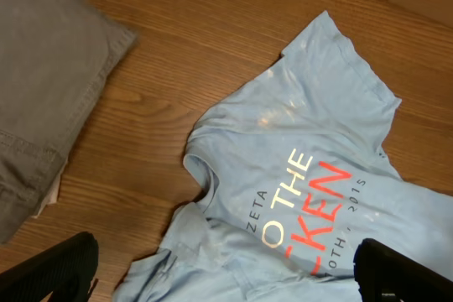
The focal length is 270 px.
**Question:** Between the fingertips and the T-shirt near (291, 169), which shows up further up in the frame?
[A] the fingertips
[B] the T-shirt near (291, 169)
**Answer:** B

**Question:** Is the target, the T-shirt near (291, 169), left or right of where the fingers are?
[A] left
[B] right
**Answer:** B

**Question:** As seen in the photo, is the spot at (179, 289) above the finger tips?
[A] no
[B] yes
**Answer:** A

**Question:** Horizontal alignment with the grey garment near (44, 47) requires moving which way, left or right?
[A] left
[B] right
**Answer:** A

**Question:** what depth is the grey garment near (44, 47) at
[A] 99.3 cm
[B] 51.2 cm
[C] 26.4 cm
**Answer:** C

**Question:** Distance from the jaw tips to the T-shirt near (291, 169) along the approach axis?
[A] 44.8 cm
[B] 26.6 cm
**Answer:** B

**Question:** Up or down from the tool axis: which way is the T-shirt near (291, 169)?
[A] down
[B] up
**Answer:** A

